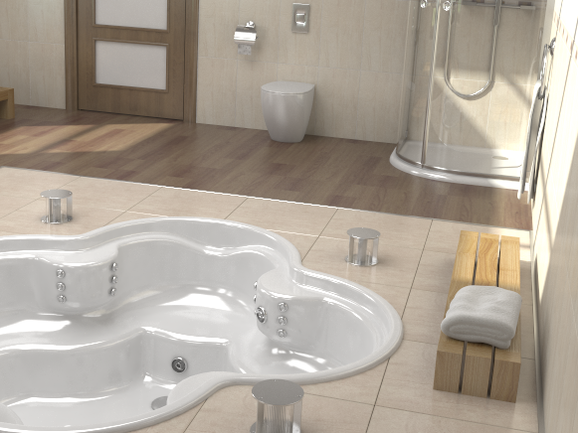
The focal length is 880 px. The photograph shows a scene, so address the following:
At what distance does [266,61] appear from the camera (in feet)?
20.8

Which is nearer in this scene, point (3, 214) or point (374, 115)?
point (3, 214)

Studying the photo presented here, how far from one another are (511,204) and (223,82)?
2467 mm

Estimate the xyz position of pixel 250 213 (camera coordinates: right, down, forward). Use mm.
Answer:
(-200, -19, 4547)

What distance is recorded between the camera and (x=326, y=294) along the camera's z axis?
3695mm

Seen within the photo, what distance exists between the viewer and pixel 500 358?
2.80m

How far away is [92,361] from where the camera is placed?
3.92 meters

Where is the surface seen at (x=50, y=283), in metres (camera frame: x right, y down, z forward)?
(-1.06, 0.30, 3.93)

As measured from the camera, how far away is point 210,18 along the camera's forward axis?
20.8 ft

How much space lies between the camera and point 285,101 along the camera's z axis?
5.86m

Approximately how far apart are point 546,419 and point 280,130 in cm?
370

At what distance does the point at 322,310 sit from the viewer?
367 cm

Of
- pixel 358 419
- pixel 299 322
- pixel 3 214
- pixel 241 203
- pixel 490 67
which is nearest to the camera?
pixel 358 419

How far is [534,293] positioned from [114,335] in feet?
6.07

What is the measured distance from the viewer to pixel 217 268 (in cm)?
434

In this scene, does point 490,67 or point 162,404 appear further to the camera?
point 490,67

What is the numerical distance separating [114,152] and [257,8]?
1526mm

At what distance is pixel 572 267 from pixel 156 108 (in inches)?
186

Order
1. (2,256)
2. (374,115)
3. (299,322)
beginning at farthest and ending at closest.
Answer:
(374,115) > (2,256) > (299,322)

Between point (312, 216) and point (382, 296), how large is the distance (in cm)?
106

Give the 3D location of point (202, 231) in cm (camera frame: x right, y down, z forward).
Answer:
(-43, 8, 436)

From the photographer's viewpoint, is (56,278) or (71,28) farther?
(71,28)

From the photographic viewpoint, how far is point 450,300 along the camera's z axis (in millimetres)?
3218
